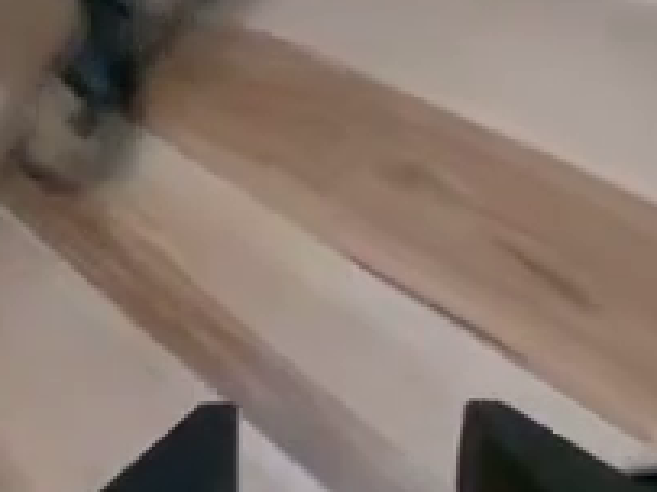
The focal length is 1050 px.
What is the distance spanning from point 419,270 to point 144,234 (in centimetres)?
8.6

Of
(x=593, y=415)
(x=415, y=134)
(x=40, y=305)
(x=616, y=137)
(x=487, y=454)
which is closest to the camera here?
(x=487, y=454)

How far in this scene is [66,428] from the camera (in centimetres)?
26.2

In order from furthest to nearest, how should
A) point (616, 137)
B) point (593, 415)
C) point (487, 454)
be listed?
point (616, 137) > point (593, 415) > point (487, 454)

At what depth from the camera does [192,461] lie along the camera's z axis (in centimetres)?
8.7

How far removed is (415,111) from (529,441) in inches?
6.98

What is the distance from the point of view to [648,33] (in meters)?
0.24

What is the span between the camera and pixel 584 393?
205 millimetres

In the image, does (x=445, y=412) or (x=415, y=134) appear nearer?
(x=445, y=412)

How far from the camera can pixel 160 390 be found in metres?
0.26

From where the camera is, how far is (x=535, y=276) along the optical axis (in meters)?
0.22

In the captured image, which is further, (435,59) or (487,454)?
(435,59)

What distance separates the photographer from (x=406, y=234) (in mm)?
245

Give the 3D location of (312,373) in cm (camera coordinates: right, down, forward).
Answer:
(-0.4, 2.9, 23.7)

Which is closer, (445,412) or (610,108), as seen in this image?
(445,412)

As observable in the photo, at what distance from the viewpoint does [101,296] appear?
0.28m

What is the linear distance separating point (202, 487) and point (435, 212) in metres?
0.17

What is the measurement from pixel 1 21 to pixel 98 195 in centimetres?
11.7

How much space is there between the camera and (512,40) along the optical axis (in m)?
0.26

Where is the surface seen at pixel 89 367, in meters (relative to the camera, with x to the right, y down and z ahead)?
(-0.062, 0.032, 0.270)

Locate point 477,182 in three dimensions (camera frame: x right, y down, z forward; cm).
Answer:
(3.3, -1.4, 24.3)

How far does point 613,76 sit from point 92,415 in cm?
14.8

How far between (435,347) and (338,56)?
9.7 centimetres
